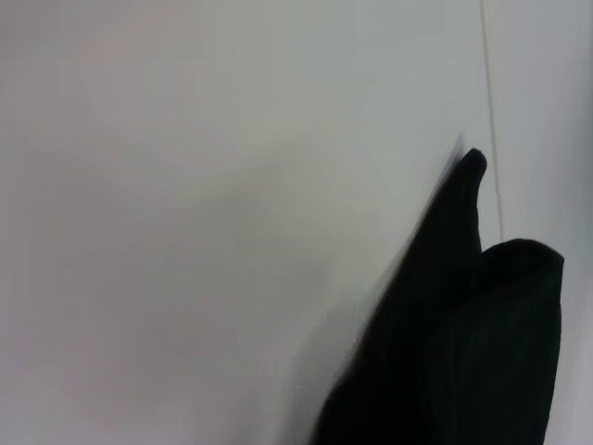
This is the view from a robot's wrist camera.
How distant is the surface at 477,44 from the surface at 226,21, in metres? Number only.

0.227

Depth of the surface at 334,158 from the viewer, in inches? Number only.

7.1

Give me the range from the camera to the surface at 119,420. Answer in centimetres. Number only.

11.1

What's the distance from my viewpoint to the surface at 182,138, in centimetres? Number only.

12.2

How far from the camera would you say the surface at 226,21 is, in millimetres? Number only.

133

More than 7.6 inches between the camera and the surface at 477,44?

yes

